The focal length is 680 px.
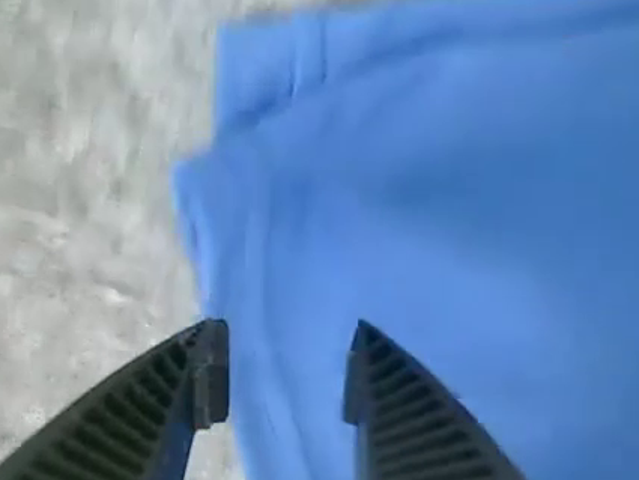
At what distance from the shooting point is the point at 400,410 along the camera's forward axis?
10.6 centimetres

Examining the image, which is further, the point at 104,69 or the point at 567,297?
the point at 567,297

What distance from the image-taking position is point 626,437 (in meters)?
0.227

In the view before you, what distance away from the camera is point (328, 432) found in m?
0.220

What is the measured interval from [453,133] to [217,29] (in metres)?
0.069

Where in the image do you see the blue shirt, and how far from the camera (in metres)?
[487,215], 0.196 metres

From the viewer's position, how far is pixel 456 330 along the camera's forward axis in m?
0.209

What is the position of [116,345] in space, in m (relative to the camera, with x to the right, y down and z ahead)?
(-0.062, 0.032, 0.204)

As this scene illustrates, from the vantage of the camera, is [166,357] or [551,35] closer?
[166,357]

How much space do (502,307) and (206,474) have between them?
110mm

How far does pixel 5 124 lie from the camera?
17.7 centimetres

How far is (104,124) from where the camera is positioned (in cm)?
17.8

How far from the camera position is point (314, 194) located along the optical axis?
0.625 feet

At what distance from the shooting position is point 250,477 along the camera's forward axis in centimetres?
22.5

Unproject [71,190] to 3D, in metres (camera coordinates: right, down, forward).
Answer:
(-0.069, -0.014, 0.185)

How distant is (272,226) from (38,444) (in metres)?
0.108

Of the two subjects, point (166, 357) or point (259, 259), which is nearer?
point (166, 357)

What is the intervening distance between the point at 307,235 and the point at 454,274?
45mm
